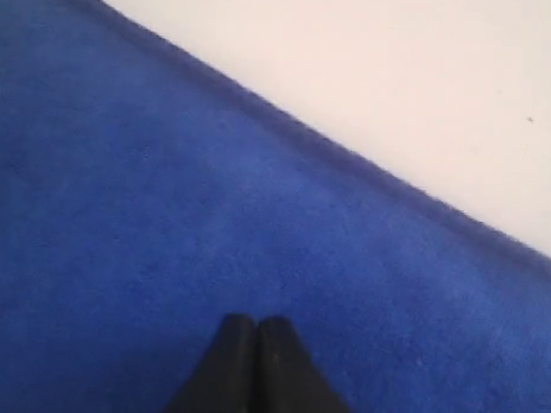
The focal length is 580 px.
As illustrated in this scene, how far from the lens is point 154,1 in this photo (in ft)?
0.551

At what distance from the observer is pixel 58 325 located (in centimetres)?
12.5

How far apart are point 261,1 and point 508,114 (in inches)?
2.97

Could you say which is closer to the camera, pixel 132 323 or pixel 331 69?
pixel 132 323

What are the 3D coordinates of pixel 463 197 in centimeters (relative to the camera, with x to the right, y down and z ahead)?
(4.7, -0.2, 14.9)

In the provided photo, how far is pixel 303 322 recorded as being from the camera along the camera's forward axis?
0.440 feet

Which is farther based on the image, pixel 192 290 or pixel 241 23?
pixel 241 23

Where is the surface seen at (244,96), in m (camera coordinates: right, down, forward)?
(-0.009, -0.030, 0.159)

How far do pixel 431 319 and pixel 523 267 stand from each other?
28 mm

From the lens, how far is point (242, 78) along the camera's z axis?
16.0 cm

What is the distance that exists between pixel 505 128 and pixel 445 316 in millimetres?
54

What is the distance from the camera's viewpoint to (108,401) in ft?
0.394

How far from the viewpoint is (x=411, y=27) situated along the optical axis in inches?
6.67

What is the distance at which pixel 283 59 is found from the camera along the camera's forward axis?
0.162 m

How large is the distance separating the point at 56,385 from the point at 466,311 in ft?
0.304

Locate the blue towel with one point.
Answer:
(55, 243)

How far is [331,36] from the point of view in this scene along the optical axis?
0.166 meters

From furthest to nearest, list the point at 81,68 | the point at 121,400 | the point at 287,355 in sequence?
the point at 81,68
the point at 121,400
the point at 287,355
